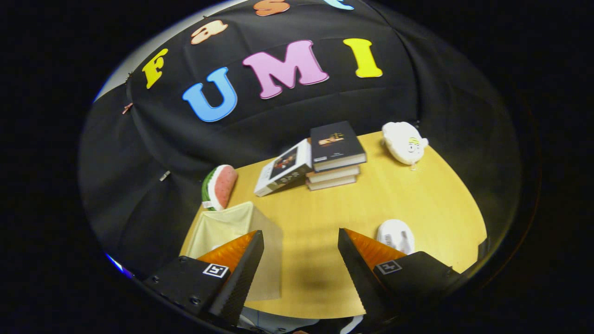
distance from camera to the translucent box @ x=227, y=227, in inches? approximately 15 in
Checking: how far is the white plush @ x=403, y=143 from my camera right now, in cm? approximately 41 cm
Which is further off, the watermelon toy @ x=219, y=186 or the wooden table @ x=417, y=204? the watermelon toy
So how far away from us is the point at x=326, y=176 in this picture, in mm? approximately 474 mm
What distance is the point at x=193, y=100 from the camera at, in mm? approximately 594 mm
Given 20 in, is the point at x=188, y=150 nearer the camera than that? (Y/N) N
